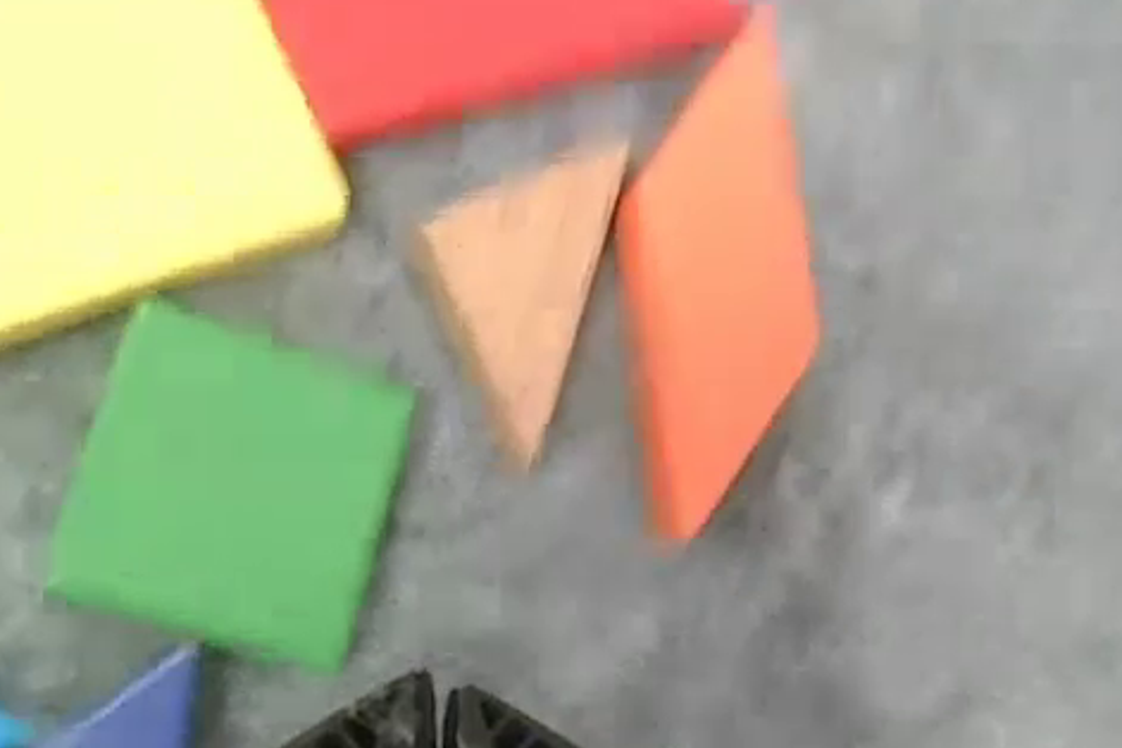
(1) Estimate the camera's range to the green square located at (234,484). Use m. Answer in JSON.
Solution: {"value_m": 0.126}
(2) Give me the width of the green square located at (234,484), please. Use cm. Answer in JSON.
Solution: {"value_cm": 3.5}
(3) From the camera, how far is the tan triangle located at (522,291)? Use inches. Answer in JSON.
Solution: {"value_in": 5.7}
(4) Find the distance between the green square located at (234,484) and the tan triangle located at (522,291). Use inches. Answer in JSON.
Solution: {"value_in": 1.9}
